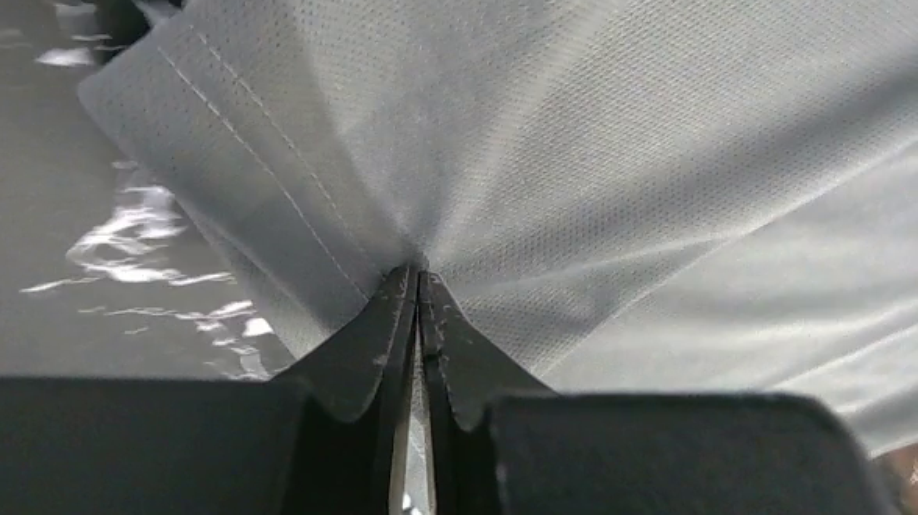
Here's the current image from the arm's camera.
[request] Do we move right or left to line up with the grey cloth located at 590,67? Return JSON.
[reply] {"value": "right"}
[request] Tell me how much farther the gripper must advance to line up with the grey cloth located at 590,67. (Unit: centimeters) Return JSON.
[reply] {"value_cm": 2.5}
